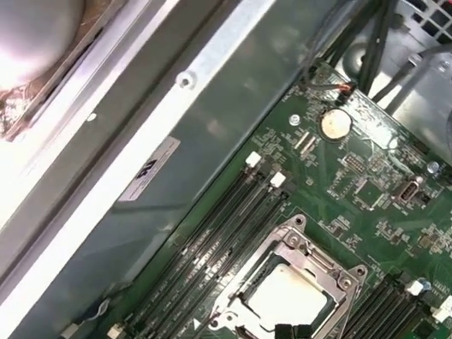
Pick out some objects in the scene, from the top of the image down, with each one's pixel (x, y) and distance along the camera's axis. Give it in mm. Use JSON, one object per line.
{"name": "black cable", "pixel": [371, 59], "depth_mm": 239}
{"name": "black cable", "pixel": [307, 63], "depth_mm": 219}
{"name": "black RAM slot", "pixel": [240, 199], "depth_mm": 233}
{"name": "black RAM slot", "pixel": [227, 245], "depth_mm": 236}
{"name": "black RAM slot", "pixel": [169, 271], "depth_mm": 238}

